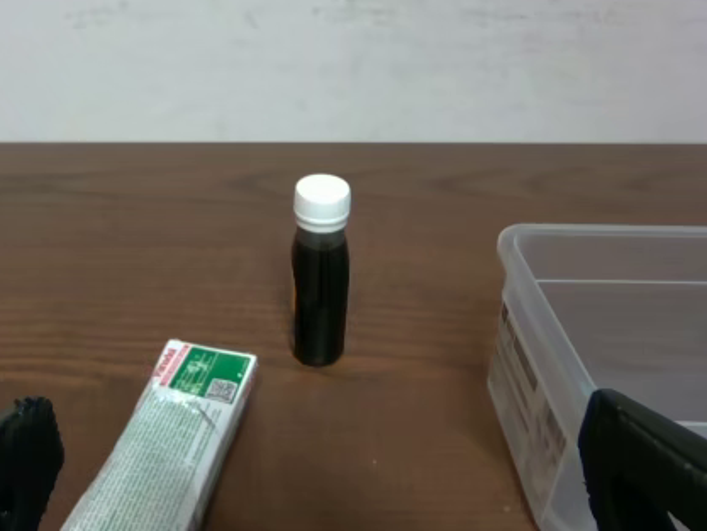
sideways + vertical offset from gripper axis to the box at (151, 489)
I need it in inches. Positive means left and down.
(2.6, 5.1)
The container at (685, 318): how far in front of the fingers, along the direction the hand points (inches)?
7.1
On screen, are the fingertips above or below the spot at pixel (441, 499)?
above
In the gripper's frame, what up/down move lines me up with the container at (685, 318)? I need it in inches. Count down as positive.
4.2
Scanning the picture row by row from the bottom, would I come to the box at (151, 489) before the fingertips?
yes
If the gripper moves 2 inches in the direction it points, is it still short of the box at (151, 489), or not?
yes
